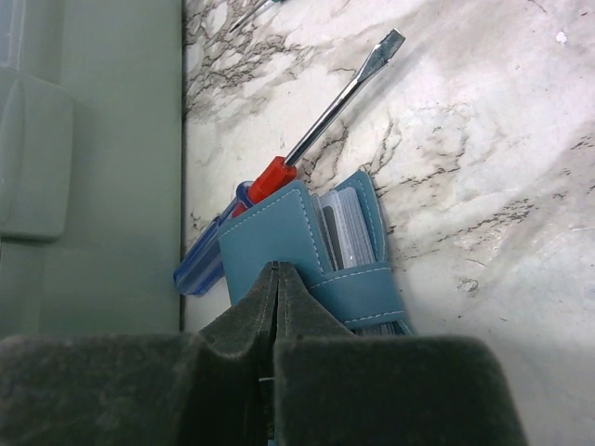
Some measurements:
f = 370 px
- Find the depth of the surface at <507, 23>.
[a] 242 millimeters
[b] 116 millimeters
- [b] 116 millimeters
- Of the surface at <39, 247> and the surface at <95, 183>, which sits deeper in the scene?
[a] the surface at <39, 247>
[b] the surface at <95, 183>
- [b] the surface at <95, 183>
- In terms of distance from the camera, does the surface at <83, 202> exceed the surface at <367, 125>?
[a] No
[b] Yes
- [b] Yes
